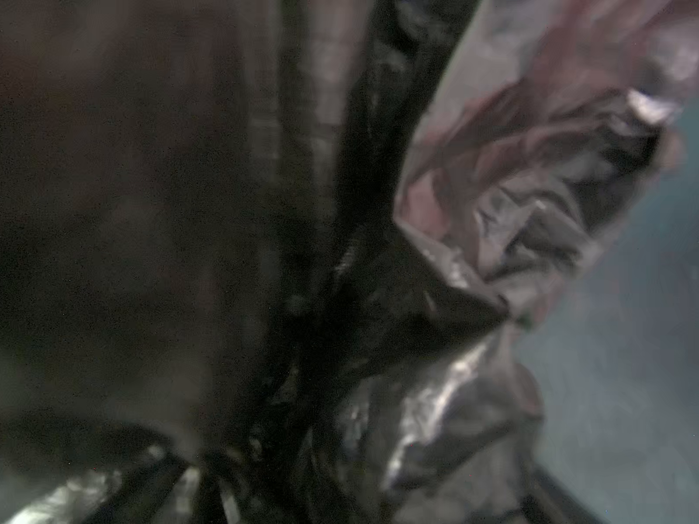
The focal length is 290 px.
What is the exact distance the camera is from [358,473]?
0.223 ft

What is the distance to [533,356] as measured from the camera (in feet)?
0.465

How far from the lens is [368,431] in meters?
0.080

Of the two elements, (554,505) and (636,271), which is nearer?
(554,505)

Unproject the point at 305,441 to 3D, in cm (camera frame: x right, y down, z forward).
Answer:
(-1.2, 4.6, 8.1)

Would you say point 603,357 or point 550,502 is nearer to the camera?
point 550,502

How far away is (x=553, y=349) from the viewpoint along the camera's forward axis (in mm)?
141

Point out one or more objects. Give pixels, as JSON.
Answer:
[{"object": "knot", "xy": [218, 453]}]

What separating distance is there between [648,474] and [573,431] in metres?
0.034

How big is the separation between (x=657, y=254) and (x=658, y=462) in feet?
0.281

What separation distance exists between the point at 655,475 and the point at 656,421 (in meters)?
0.022

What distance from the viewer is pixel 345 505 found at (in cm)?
6.3

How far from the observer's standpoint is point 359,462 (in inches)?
3.26

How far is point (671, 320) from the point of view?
139 millimetres

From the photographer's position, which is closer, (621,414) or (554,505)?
(554,505)

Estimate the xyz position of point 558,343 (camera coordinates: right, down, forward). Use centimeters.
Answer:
(9.4, 3.5, 14.1)

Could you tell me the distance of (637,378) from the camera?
0.140m

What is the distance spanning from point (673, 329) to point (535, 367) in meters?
0.059
